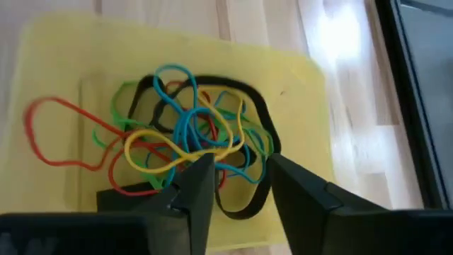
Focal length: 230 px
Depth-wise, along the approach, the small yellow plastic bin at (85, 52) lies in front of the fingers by 9.4 centimetres.
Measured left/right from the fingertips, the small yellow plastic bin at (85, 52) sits 12.1 centimetres left.
